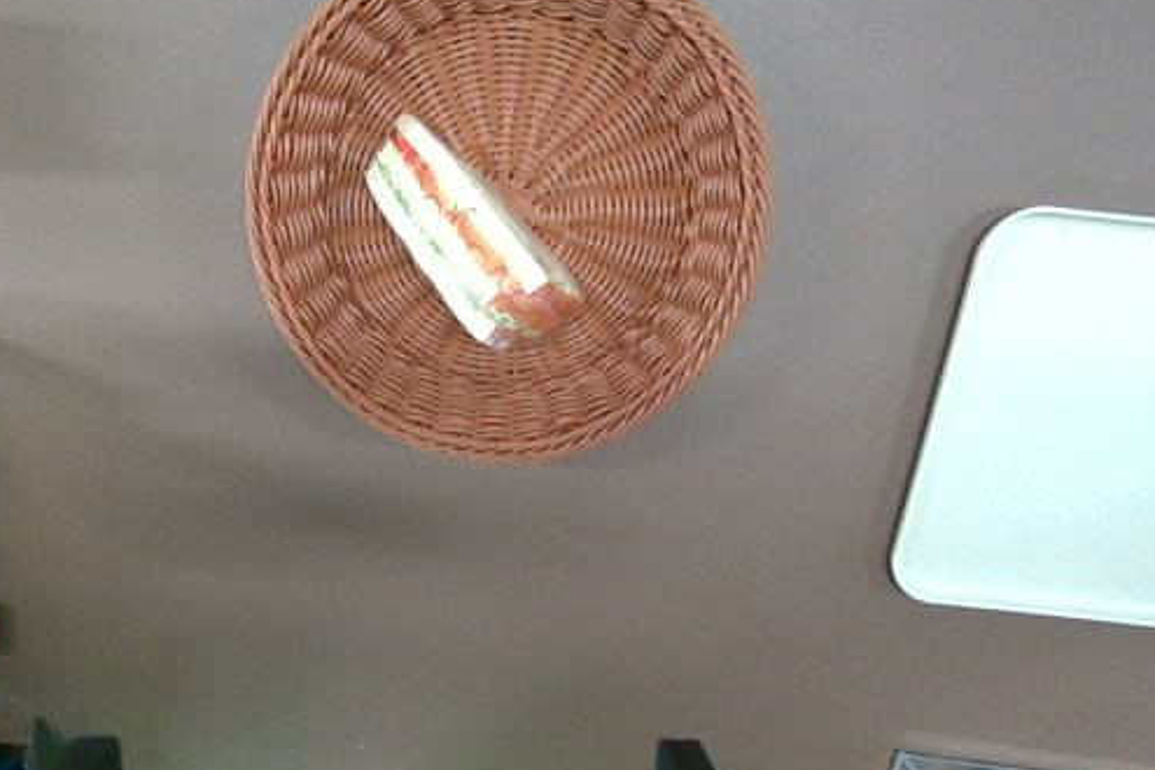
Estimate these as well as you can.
Input: To retreat from the cream tray near x=1076, y=428, should a gripper at the image's centre head left or right in the picture?
Output: Left
Input: Measuring x from the photo's centre, increasing to the right, is the reddish-brown wicker basket near x=318, y=337's horizontal error positive or negative?
Output: Negative
